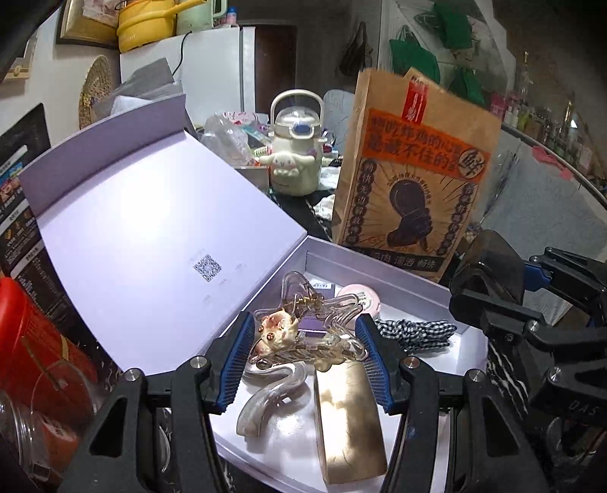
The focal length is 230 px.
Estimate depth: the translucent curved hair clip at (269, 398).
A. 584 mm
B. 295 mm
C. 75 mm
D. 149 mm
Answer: D
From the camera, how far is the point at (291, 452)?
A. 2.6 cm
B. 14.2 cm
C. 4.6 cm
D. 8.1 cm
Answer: B
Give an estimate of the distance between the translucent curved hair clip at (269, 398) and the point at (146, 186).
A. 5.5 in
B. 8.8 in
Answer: B
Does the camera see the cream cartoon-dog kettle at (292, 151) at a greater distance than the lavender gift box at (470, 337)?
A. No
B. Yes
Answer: B
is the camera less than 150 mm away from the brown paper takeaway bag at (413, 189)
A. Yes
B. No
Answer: B
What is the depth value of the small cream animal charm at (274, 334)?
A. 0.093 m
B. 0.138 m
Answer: A
